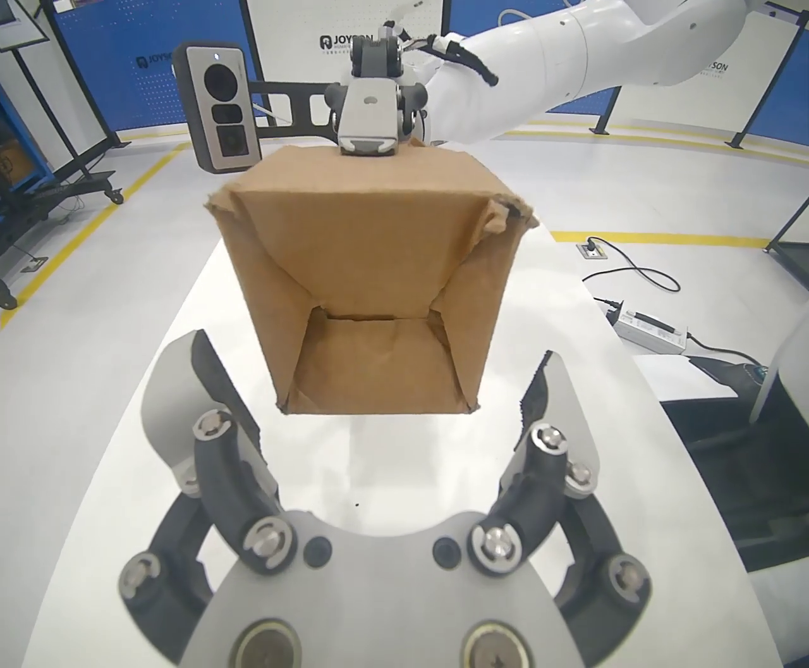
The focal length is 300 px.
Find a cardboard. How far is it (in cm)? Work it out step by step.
Position in the image: (371, 270)
Opposite edges: (238, 280), (506, 279)
Size in the image = √((506 - 238)² + (280 - 279)²) = 268 px
Actual size ≈ 7.3 cm
Depth = focal length · actual size / size in the image = 300 · 7.3 / 268 = 8.2 cm
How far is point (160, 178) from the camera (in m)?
2.103
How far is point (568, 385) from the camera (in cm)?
10.3
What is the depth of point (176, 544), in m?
0.067
